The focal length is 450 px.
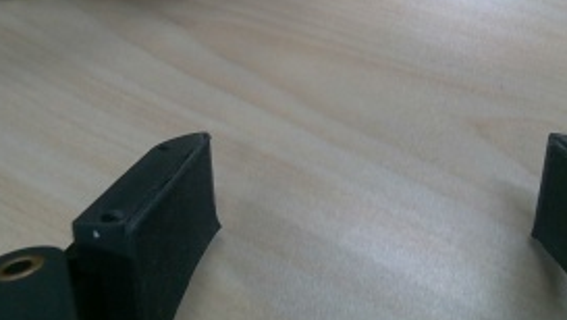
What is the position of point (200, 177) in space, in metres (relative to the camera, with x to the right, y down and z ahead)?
(-0.015, 0.003, 0.087)

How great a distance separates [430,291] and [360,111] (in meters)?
0.049

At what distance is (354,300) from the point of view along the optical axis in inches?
3.98

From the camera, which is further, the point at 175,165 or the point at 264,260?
the point at 264,260

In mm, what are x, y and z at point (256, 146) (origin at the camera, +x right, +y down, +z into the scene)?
(-7, -4, 121)

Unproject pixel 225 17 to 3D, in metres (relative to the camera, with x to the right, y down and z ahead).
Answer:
(-0.018, -0.045, 0.142)

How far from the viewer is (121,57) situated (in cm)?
14.1

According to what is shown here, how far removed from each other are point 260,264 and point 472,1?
10.1 centimetres

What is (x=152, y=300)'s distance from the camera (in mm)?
72

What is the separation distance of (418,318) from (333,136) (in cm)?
4.9

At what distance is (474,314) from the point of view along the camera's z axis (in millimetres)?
96

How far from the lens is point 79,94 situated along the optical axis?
0.137m

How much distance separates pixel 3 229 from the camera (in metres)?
0.121

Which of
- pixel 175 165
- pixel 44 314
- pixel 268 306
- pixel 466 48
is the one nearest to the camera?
pixel 44 314

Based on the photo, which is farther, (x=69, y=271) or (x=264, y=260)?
(x=264, y=260)

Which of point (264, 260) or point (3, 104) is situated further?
point (3, 104)

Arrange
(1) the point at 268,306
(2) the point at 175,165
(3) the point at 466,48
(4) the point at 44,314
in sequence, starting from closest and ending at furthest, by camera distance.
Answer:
(4) the point at 44,314
(2) the point at 175,165
(1) the point at 268,306
(3) the point at 466,48

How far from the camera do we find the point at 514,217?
0.339 ft

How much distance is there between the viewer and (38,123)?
13.4cm

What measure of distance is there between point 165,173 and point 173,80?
0.063 m

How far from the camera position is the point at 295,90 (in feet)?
0.417

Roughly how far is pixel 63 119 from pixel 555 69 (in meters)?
0.140
